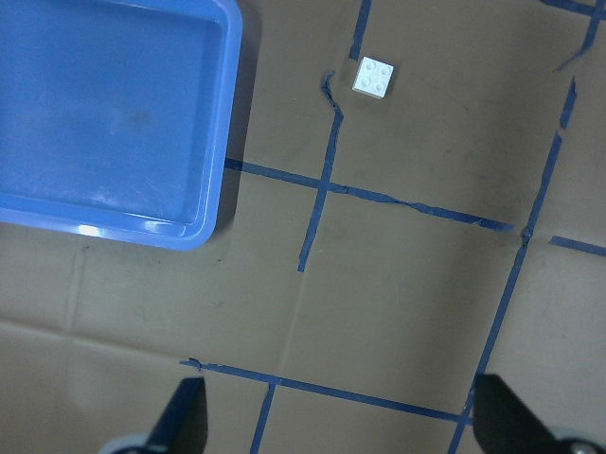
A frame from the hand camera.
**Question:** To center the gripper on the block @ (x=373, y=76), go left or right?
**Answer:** Right for the block @ (x=373, y=76).

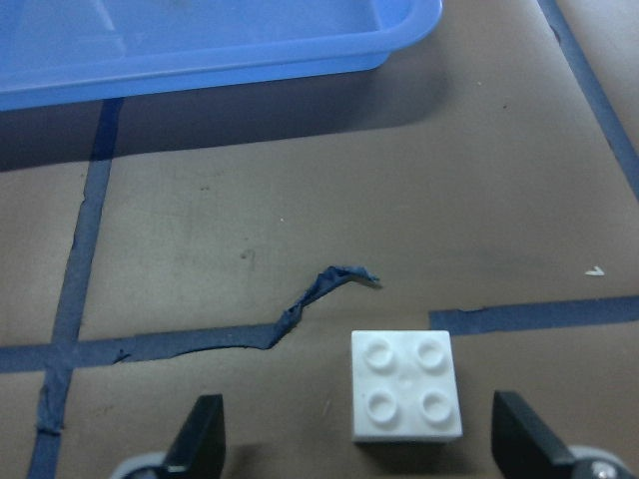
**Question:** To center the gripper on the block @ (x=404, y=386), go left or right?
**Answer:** Right for the block @ (x=404, y=386).

